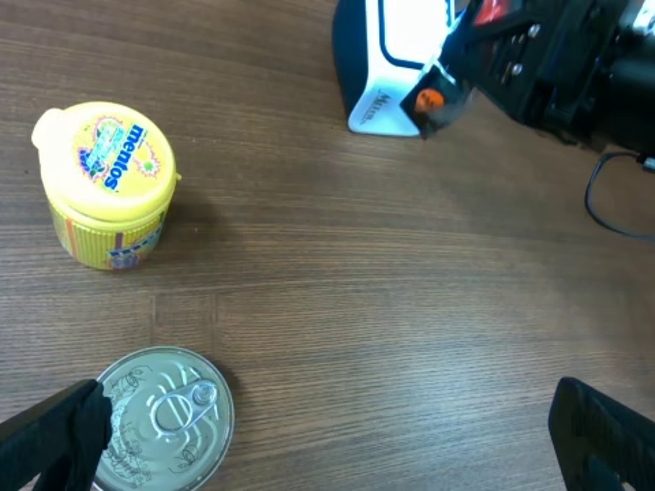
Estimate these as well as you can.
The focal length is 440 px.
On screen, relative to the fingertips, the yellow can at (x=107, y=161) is higher.
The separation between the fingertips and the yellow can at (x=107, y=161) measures 14.5 cm.
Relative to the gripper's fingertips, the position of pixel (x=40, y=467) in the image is lower.
